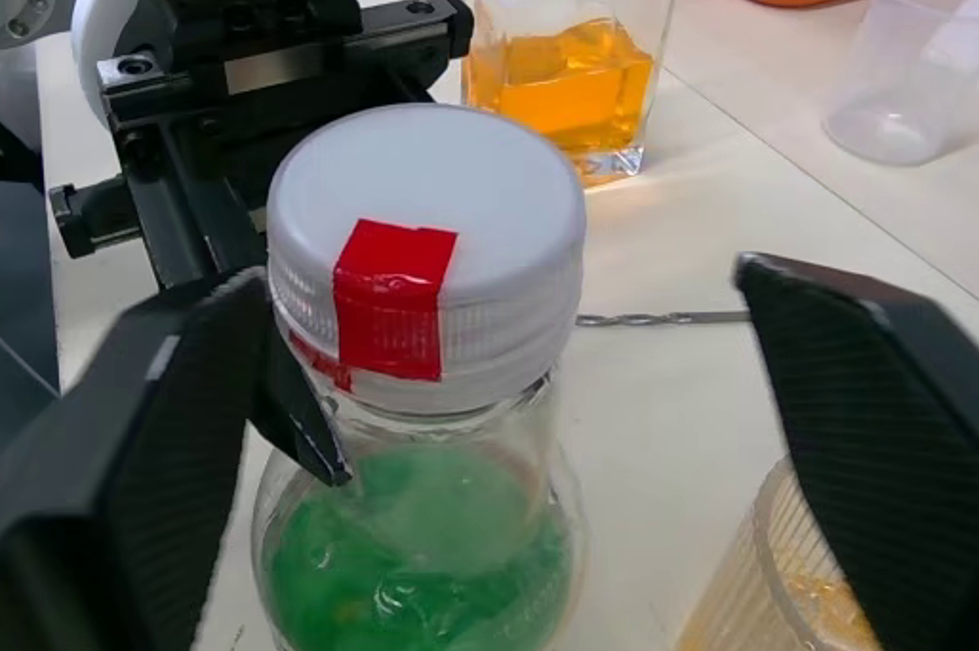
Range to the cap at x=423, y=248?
about 7.0 cm
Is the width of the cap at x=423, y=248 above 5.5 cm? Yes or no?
no
